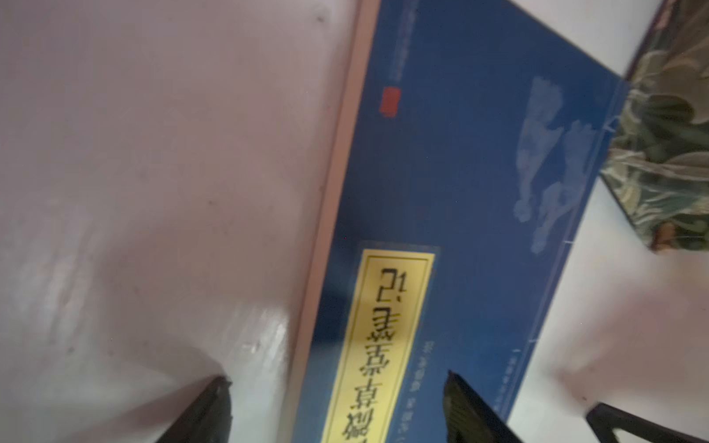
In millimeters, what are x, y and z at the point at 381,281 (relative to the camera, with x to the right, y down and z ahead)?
(9, 20, 106)

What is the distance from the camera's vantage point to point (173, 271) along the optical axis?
0.260 feet

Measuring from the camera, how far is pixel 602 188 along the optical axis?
0.167 m

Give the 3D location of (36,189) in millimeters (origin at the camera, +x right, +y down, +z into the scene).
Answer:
(-72, -7, 62)

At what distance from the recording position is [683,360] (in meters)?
0.306

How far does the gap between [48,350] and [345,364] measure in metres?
0.086

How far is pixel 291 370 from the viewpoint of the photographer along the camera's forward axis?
10.5 cm

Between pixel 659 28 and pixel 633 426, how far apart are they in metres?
0.216

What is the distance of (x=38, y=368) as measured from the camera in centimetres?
7.0

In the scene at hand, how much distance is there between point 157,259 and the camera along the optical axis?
7.7 centimetres

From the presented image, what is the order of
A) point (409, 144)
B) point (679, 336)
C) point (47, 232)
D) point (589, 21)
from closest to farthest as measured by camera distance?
1. point (47, 232)
2. point (409, 144)
3. point (589, 21)
4. point (679, 336)

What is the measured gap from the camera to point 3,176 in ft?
0.192

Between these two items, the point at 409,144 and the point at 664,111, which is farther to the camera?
the point at 664,111

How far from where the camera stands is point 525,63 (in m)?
0.110

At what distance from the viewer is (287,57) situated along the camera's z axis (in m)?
0.079

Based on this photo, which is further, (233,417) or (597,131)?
(597,131)

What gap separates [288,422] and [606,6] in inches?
7.96

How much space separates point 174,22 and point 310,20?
33 millimetres

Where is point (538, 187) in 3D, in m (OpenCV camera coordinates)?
(0.076, -0.013, 0.131)

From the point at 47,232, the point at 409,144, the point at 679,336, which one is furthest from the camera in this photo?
the point at 679,336

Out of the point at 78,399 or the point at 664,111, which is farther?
the point at 664,111

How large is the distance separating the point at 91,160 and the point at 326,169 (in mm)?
59

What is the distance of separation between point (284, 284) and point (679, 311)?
1.120 ft
